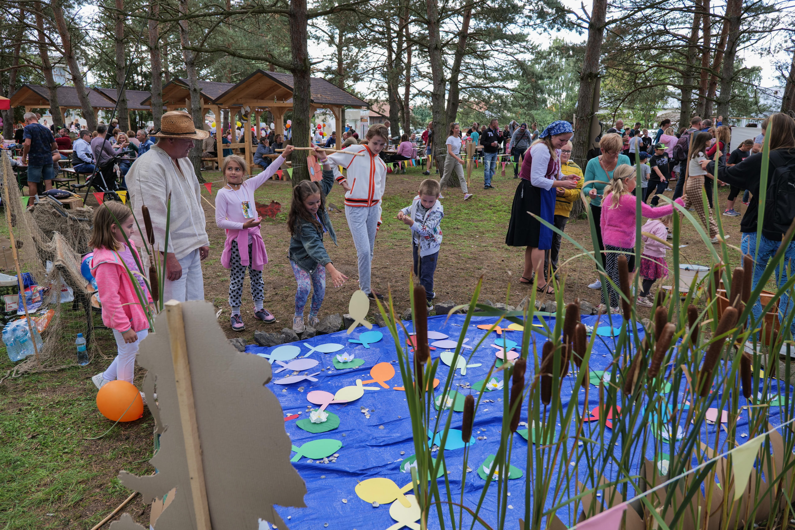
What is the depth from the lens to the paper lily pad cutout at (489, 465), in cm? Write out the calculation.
Edge pixels: (485, 459), (520, 477)
Real size across the view ≈ 18.4 cm
Size in pixels = sqrt((520 - 485)^2 + (477 - 459)^2) = 39 px
Focal length ≈ 520 px
Distance = focal length * real size / size in pixels = 520 * 18.4 / 39 = 245.3 cm
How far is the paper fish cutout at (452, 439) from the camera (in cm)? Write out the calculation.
Edge pixels: (433, 442), (474, 437)
Real size across the view ≈ 21.3 cm
Size in pixels = sqrt((474 - 433)^2 + (442 - 437)^2) = 41 px
Distance = focal length * real size / size in pixels = 520 * 21.3 / 41 = 270.1 cm
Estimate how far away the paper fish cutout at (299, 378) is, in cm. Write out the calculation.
Edge pixels: (274, 382), (314, 377)
Real size across the view ≈ 25.9 cm
Size in pixels = sqrt((314 - 274)^2 + (382 - 377)^2) = 40 px
Distance = focal length * real size / size in pixels = 520 * 25.9 / 40 = 336.7 cm
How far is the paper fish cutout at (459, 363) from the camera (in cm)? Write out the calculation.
Edge pixels: (441, 352), (476, 366)
Real size across the view ≈ 25.1 cm
Size in pixels = sqrt((476 - 441)^2 + (366 - 352)^2) = 38 px
Distance = focal length * real size / size in pixels = 520 * 25.1 / 38 = 343.5 cm
